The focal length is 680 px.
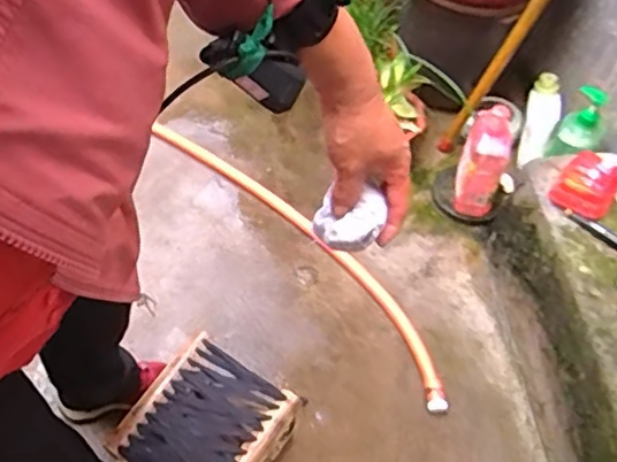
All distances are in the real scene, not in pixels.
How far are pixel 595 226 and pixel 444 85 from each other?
527 millimetres

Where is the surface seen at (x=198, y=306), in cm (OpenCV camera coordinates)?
(-24.6, 16.7, 149.9)

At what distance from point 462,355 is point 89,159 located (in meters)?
1.335

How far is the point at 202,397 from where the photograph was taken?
1.192 metres

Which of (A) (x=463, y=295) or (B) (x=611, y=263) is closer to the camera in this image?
(B) (x=611, y=263)

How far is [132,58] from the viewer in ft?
0.796

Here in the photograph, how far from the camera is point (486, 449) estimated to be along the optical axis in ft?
4.578

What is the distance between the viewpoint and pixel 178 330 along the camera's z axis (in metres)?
1.442

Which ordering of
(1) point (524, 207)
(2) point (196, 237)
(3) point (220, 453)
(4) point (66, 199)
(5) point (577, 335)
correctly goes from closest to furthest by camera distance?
(4) point (66, 199), (3) point (220, 453), (5) point (577, 335), (1) point (524, 207), (2) point (196, 237)

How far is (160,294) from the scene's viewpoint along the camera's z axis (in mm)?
1500

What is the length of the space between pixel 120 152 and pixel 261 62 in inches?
9.78

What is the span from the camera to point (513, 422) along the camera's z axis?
56.46 inches

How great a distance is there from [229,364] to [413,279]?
54.0 cm

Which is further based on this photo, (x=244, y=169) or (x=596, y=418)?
(x=244, y=169)

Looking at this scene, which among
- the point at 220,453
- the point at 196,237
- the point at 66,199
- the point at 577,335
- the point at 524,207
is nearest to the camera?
the point at 66,199

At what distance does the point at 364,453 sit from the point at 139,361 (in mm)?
469

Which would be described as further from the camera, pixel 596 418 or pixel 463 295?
pixel 463 295

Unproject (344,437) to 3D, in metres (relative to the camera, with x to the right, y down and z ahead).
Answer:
(0.063, 0.397, 1.357)

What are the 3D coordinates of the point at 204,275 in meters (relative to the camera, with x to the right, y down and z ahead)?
(-0.242, 0.102, 1.550)

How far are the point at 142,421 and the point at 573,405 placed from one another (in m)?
0.763

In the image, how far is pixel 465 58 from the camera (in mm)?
1779

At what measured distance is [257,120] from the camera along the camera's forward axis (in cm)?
184.1

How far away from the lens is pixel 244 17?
0.471 m
